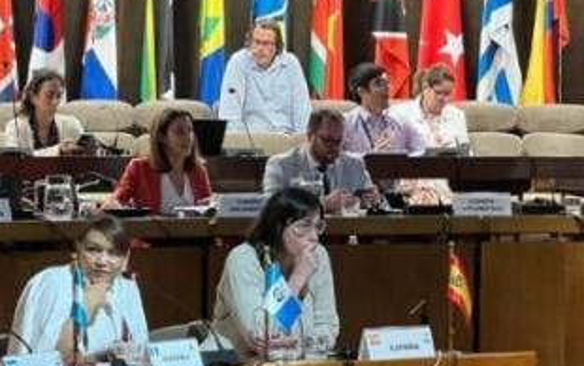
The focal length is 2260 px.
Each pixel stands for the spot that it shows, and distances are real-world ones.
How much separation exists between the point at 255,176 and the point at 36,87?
4.58 feet

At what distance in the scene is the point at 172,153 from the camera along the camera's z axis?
29.2ft

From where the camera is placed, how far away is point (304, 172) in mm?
9115

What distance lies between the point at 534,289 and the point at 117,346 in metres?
3.07

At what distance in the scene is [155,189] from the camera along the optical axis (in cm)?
892

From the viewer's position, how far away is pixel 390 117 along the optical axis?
422 inches

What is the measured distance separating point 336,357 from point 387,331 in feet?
0.56

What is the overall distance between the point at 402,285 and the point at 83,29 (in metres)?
5.98

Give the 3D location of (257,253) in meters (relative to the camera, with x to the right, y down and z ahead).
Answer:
(-0.11, 0.22, 7.03)

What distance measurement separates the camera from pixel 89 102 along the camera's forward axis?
510 inches

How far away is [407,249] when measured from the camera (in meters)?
8.88

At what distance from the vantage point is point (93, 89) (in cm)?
1402

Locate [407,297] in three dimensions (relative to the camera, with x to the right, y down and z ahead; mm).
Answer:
(455, 448, 8913)

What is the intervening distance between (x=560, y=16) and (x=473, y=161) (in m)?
5.17

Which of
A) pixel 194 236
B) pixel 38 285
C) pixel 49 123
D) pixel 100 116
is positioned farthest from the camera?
pixel 100 116

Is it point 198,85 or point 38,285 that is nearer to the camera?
point 38,285

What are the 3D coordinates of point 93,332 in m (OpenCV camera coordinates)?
(-0.57, 0.43, 6.44)

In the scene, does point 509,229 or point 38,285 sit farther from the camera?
point 509,229

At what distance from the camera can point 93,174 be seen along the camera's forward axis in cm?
961

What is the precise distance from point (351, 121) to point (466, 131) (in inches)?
58.4

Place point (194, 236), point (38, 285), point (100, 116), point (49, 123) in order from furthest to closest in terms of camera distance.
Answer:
point (100, 116) > point (49, 123) > point (194, 236) > point (38, 285)

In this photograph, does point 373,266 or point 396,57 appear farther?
point 396,57

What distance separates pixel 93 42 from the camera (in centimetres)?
1404
